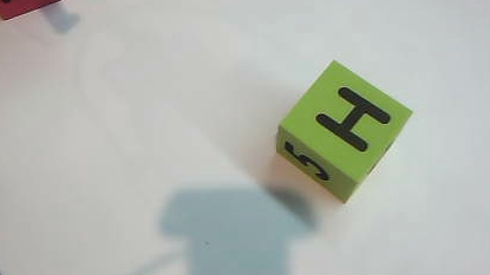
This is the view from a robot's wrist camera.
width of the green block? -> Roughly 5.1 centimeters
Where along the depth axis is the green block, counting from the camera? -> Roughly 28.9 centimeters
